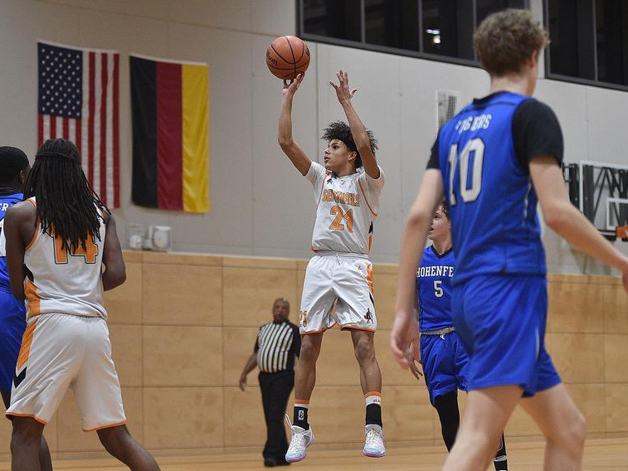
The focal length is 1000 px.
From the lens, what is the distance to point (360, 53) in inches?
635

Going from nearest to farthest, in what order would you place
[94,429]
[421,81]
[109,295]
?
1. [94,429]
2. [109,295]
3. [421,81]

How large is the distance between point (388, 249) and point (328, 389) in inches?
99.0

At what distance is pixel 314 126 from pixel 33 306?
10.5 meters

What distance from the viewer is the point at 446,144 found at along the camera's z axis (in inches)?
153

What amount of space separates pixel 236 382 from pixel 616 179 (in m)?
8.29

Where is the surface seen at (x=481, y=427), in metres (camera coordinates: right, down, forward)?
(0.59, 0.68, 3.53)

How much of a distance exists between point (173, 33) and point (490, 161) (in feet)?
38.1

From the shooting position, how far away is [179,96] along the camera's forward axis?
14585mm

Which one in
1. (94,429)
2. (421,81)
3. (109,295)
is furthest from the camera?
(421,81)

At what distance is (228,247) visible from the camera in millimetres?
14751

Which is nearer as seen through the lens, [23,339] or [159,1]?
[23,339]

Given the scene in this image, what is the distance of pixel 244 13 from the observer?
1520cm

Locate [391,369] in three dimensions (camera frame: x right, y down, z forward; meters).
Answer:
(1.21, 2.10, 15.62)

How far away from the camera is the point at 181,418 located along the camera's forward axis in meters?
14.0

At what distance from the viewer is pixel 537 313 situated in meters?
3.62

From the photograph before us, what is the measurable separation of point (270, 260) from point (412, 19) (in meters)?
5.03

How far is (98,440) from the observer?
526 inches

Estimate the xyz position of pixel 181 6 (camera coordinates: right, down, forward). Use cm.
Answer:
(-195, -338, 1470)

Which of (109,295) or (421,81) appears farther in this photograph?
(421,81)

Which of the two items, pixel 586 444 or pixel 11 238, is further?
pixel 586 444

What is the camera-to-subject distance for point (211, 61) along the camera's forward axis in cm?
1489

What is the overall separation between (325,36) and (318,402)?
19.0 feet
